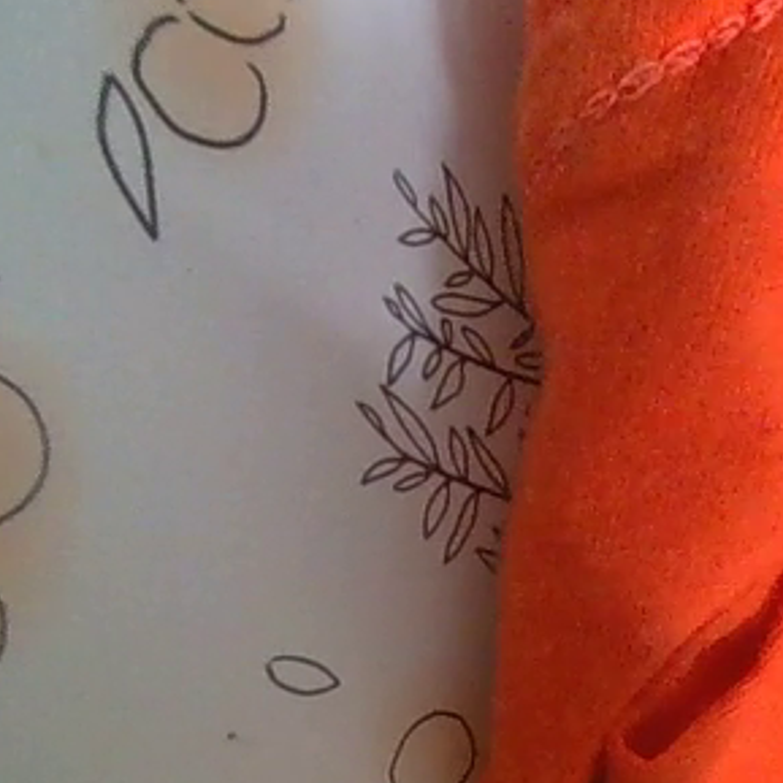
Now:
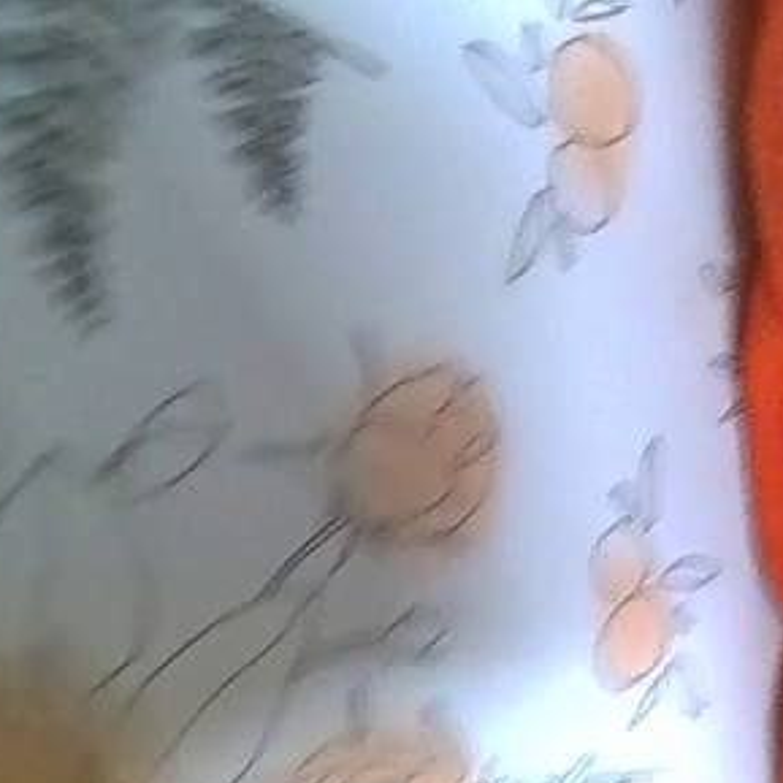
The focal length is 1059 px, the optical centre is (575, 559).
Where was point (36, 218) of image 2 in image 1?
out of view
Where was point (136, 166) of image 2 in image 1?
out of view
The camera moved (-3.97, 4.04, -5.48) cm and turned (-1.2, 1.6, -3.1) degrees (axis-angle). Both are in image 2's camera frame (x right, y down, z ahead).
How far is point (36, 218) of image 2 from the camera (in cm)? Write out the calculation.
Match in image 1: out of view, so can't triangulate
Depth ≈ 7.4 cm
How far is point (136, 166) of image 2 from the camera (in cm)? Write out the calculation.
Match in image 1: out of view, so can't triangulate
Depth ≈ 7.8 cm
